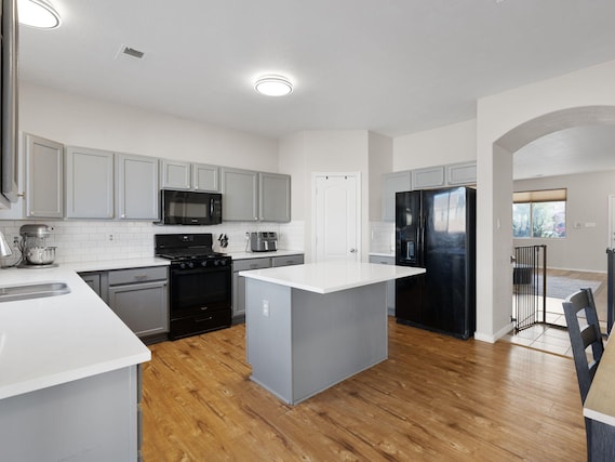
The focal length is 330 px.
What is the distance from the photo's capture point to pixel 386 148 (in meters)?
5.17

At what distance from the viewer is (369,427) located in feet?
6.81

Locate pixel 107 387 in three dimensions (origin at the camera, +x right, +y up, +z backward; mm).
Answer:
(-597, -468, -989)

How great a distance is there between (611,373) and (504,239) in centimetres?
301

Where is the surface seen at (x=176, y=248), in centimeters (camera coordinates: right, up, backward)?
(-167, -22, -422)

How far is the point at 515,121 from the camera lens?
10.9 ft

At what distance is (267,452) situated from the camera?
1.86 m

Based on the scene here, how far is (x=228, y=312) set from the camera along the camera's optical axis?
409 cm

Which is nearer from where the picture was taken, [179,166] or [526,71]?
[526,71]

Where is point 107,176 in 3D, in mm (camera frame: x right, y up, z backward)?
(-2153, 581, -3564)

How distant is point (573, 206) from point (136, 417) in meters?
11.0

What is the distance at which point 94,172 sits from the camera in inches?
138

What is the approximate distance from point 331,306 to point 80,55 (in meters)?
2.96

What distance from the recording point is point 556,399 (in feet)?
7.77

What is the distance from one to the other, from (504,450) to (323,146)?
159 inches

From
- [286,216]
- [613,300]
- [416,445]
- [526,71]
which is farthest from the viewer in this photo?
[286,216]

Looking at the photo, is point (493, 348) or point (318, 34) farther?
point (493, 348)

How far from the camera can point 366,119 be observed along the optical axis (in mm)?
4370

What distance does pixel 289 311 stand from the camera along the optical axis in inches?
91.9

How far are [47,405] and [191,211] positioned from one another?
3397 mm

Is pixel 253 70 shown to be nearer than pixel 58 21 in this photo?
No

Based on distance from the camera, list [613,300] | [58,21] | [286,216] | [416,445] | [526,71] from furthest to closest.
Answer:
[286,216] → [613,300] → [526,71] → [58,21] → [416,445]

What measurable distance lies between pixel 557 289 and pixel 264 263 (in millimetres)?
5909
